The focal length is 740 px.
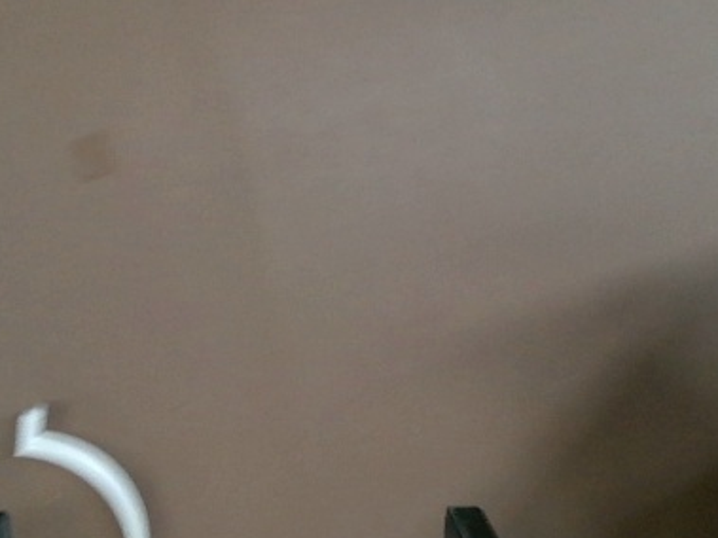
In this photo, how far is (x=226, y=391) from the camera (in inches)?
19.38

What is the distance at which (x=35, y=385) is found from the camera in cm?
45.4

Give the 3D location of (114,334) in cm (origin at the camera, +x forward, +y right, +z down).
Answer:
(46.8, -16.0, 4.3)

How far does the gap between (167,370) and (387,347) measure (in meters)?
0.15

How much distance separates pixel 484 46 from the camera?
546 millimetres

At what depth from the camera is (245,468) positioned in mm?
497

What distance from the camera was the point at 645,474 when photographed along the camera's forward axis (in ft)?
1.95

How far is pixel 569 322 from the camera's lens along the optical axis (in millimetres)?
572

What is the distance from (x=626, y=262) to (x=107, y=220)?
0.39 metres

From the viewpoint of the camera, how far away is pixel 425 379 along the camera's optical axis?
53.7 cm

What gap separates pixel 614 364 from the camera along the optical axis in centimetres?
58.4

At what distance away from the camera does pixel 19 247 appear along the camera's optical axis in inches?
17.67

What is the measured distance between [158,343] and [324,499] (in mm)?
159

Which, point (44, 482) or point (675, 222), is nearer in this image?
point (44, 482)

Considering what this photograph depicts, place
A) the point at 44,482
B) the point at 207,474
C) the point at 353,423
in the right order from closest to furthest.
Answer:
the point at 44,482
the point at 207,474
the point at 353,423

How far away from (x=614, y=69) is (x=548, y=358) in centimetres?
22.7

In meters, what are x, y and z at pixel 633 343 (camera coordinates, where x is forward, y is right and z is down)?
(0.589, 0.208, 0.057)

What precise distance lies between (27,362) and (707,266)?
51.3cm

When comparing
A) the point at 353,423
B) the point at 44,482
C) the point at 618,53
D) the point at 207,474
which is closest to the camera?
the point at 44,482

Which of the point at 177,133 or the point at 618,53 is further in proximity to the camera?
the point at 618,53

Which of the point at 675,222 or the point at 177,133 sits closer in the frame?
the point at 177,133

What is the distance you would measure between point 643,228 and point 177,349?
366mm

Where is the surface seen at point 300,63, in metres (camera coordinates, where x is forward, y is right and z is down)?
(0.504, -0.041, -0.142)
